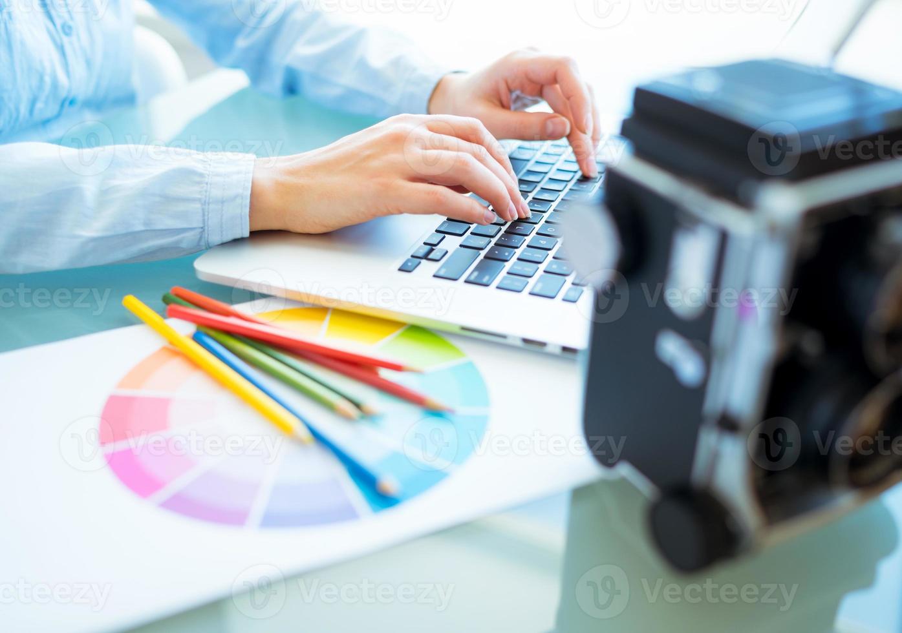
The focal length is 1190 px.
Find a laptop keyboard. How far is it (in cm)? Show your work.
Pixel: (517, 239)
Edges: (450, 281), (602, 164)
Size in the image = √((602 − 450)² + (281 − 164)²) = 192 px
True size ≈ 12.2 cm
Distance from the camera = focal length × true size ÷ size in the image = 1190 × 12.2 ÷ 192 = 75.6 cm
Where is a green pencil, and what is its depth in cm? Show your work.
Pixel: (291, 363)
Edges: (163, 294), (378, 411)
Size in the image = √((378 − 163)² + (411 − 294)²) = 245 px
True size ≈ 13.2 cm
Distance from the camera = focal length × true size ÷ size in the image = 1190 × 13.2 ÷ 245 = 64.1 cm
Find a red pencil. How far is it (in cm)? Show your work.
Pixel: (278, 337)
Edges: (166, 310), (417, 369)
Size in the image = √((417 − 166)² + (369 − 310)²) = 258 px
True size ≈ 14.4 cm
Distance from the camera = focal length × true size ÷ size in the image = 1190 × 14.4 ÷ 258 = 66.4 cm
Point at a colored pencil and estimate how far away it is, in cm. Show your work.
Pixel: (312, 356)
Edges: (171, 292), (450, 411)
Size in the image = √((450 − 171)² + (411 − 292)²) = 303 px
True size ≈ 16.5 cm
Distance from the camera = focal length × true size ÷ size in the image = 1190 × 16.5 ÷ 303 = 64.8 cm
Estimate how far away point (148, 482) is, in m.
0.589
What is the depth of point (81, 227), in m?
0.768
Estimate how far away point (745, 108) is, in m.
0.486
